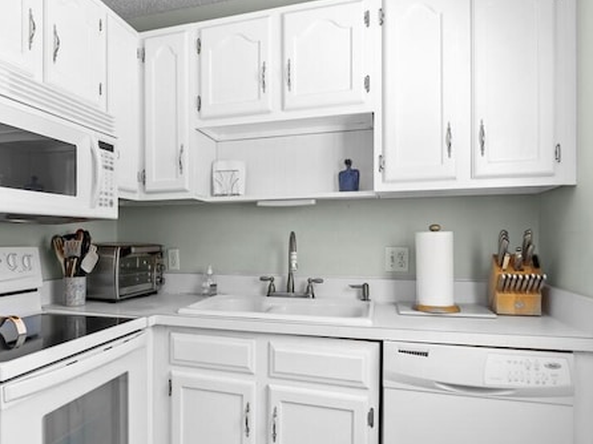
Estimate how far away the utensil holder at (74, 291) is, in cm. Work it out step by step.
Endpoints: (74, 276), (74, 307)
True span ≈ 14.0 cm
Span in pixels = 307 - 276 = 31 px
Focal length ≈ 460 px
Depth = focal length * true span / span in pixels = 460 * 14.0 / 31 = 207.7 cm
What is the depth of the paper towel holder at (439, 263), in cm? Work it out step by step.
Endpoints: (435, 224), (436, 312)
True span ≈ 36.0 cm
Span in pixels = sqrt((436 - 435)^2 + (312 - 224)^2) = 88 px
Depth = focal length * true span / span in pixels = 460 * 36.0 / 88 = 188.2 cm
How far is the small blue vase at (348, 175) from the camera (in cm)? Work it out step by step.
Endpoints: (348, 158), (348, 192)
True span ≈ 15.9 cm
Span in pixels = 192 - 158 = 34 px
Depth = focal length * true span / span in pixels = 460 * 15.9 / 34 = 215.1 cm
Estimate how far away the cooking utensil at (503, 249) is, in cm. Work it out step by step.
Endpoints: (503, 229), (503, 268)
True span ≈ 16.6 cm
Span in pixels = 268 - 229 = 39 px
Depth = focal length * true span / span in pixels = 460 * 16.6 / 39 = 195.8 cm
